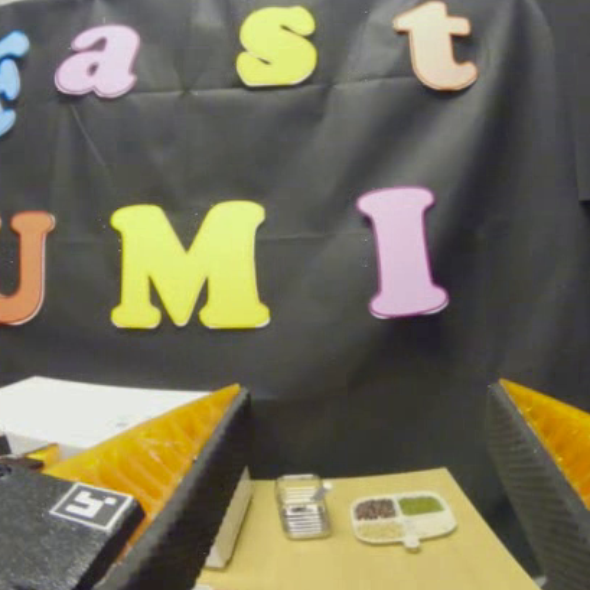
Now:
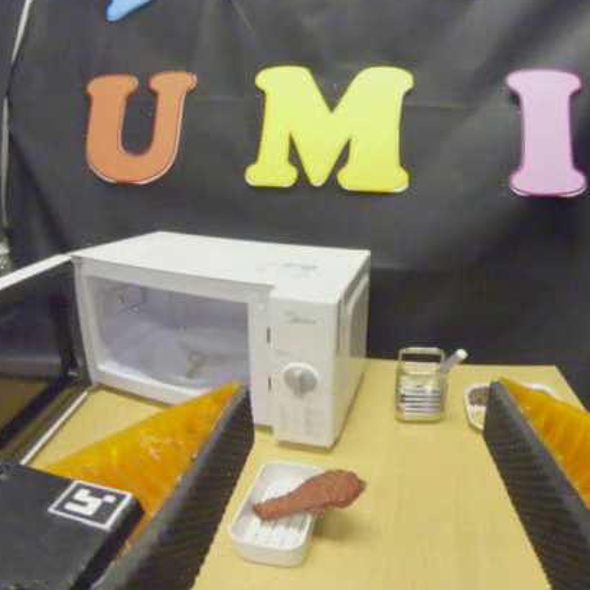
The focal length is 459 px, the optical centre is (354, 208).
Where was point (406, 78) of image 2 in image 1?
[257, 211]
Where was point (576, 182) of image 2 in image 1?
[437, 298]
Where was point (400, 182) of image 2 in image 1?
[261, 317]
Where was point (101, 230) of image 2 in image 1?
out of view
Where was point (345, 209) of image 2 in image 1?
[211, 347]
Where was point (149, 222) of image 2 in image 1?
[28, 363]
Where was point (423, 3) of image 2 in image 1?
[271, 127]
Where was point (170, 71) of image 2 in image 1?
[30, 210]
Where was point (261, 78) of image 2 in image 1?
[116, 218]
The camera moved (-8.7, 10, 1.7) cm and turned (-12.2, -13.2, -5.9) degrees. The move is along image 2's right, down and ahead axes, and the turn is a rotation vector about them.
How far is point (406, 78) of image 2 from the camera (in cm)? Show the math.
Match in image 1: (257, 211)
Lens distortion: too large to triangulate
Depth by eye ≈ 94.0 cm
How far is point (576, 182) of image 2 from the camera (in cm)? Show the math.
Match in image 1: (437, 298)
Lens distortion: too large to triangulate
Depth by eye ≈ 86.9 cm
